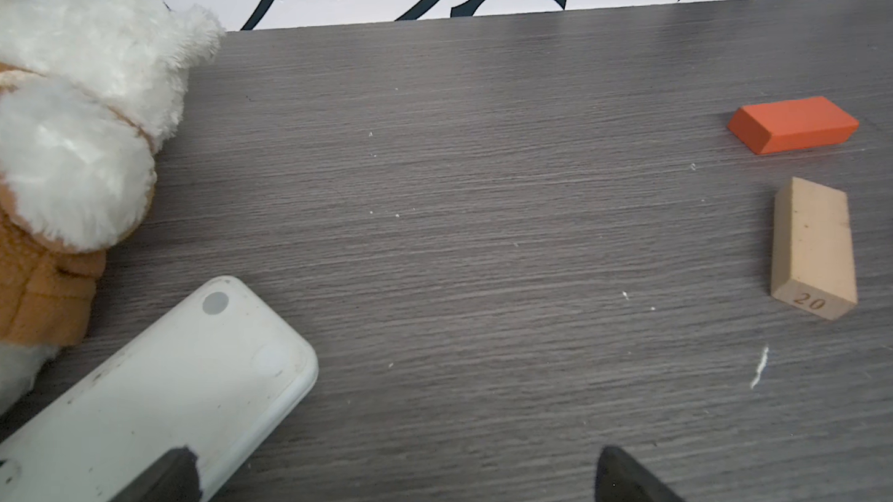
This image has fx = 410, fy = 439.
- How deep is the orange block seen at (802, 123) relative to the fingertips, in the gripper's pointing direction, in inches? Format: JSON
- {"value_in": 7.7}
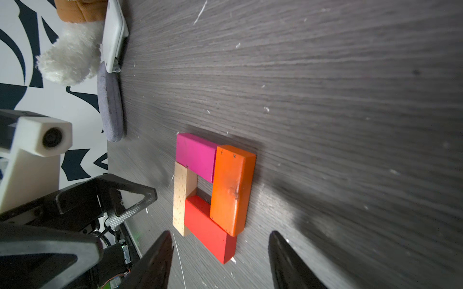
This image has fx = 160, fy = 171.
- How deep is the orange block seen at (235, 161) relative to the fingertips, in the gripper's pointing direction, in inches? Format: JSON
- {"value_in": 1.4}
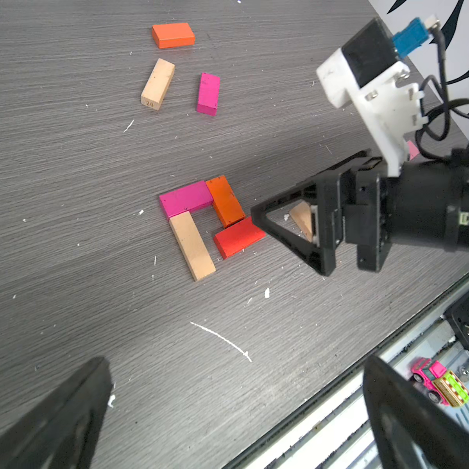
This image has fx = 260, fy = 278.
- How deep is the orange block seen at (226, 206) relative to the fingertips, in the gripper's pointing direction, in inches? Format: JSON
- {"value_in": 9.5}
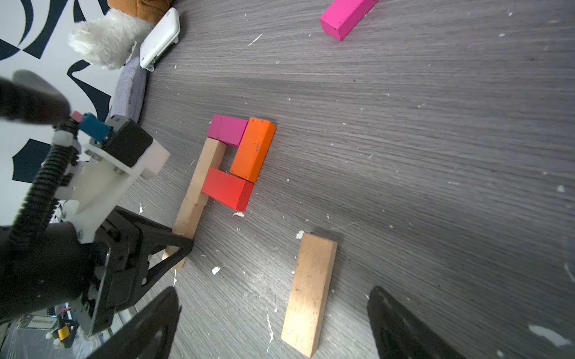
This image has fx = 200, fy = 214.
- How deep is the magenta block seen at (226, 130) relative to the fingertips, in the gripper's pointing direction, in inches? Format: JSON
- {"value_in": 6.7}
